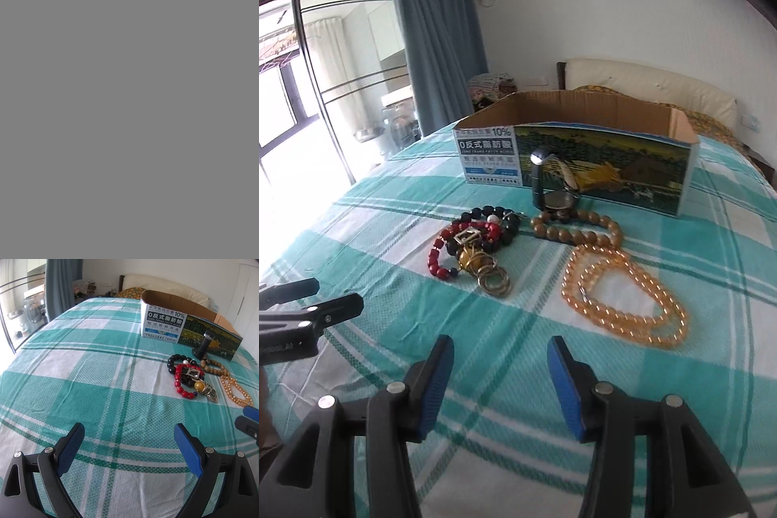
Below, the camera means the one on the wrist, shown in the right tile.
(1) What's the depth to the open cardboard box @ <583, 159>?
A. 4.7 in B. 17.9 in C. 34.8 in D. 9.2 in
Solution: D.
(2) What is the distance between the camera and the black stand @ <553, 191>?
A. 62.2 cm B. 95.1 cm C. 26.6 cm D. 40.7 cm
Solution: C.
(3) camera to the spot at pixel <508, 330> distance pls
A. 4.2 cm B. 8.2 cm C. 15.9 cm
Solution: C.
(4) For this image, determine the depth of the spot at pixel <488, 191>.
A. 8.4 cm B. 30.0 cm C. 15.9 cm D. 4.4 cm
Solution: B.
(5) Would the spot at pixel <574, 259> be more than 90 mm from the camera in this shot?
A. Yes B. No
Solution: A.
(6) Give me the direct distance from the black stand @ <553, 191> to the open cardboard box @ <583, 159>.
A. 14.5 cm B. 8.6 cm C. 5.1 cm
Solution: C.
